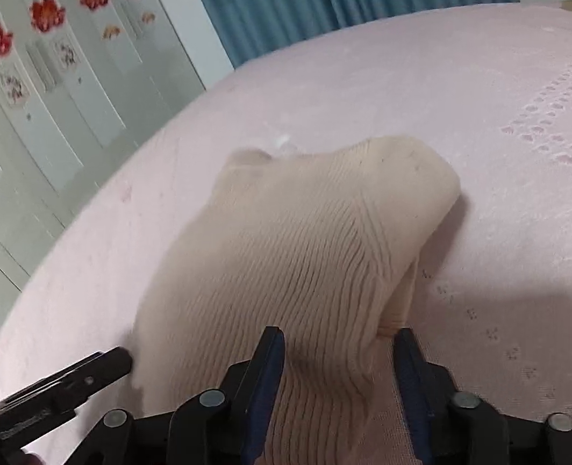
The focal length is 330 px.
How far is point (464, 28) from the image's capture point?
664 mm

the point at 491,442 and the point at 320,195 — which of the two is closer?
the point at 491,442

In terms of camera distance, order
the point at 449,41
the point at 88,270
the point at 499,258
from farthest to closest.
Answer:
the point at 449,41
the point at 88,270
the point at 499,258

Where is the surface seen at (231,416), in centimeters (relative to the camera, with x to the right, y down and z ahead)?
(-1.5, 4.6, 7.4)

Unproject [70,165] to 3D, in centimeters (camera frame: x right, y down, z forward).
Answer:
(-112.3, -35.5, 143.4)

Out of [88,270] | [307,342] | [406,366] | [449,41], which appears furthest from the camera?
[449,41]

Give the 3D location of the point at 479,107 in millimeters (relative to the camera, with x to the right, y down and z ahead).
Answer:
(222, -154, 326)

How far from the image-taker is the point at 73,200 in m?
1.445

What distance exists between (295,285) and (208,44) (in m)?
2.474

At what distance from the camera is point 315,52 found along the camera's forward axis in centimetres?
98.1

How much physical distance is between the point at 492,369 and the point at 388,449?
6.6cm

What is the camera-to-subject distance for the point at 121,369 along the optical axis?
188 mm

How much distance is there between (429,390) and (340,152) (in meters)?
0.204

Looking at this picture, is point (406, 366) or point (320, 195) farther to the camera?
point (320, 195)

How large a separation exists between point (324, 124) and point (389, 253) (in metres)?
0.343

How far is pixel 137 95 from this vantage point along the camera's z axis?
5.999ft

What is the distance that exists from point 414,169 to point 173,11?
2.577 meters

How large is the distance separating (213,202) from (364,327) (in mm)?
205

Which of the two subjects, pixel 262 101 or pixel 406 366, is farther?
pixel 262 101

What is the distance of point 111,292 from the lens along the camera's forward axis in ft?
1.219

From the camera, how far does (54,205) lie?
1.344 metres

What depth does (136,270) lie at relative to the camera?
0.379 meters

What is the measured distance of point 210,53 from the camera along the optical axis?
216.3 cm
